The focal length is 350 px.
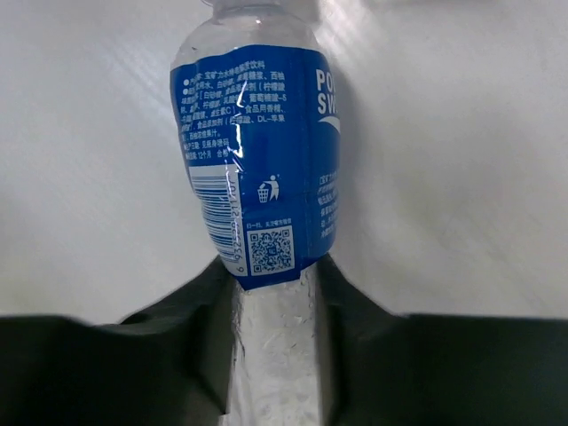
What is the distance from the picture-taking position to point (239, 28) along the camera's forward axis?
0.094 metres

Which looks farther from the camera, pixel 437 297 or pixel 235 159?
pixel 437 297

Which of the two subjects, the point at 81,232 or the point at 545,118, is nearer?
the point at 545,118

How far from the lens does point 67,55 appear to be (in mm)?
176

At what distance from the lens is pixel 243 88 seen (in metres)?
0.093

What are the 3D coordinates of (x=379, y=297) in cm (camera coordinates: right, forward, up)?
(4.6, 18.2, -4.6)

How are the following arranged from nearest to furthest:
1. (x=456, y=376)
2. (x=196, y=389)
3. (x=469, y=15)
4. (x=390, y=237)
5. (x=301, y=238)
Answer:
1. (x=456, y=376)
2. (x=196, y=389)
3. (x=301, y=238)
4. (x=469, y=15)
5. (x=390, y=237)

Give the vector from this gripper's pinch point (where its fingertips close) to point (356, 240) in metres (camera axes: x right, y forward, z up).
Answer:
(0.038, 0.026, 0.004)

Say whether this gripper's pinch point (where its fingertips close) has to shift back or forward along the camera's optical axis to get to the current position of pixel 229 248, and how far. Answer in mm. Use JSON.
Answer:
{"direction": "back", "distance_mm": 45}

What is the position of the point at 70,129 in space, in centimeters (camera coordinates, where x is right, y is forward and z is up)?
(-12.1, 18.9, 4.5)

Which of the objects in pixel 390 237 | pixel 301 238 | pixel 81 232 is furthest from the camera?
pixel 81 232

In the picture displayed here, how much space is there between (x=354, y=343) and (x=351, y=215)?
11.9 cm

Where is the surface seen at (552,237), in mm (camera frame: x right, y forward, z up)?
(117, 154, -12)

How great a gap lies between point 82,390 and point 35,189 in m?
0.211

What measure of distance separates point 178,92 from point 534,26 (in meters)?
0.134

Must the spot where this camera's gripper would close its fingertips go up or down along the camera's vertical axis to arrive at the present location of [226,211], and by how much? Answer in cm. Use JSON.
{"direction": "up", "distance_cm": 1.9}

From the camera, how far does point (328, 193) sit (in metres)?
0.109

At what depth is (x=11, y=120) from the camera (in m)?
0.196

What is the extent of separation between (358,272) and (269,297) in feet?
0.216

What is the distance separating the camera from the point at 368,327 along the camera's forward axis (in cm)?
6.8

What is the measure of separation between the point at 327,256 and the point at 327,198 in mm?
26

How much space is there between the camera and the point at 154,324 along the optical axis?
0.226 ft

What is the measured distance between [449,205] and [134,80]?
16.4 cm

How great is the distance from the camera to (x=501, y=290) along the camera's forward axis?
0.548 ft

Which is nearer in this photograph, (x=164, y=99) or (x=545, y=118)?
(x=545, y=118)

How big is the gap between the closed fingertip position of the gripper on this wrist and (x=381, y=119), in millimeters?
75

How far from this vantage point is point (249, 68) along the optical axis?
9.2 centimetres
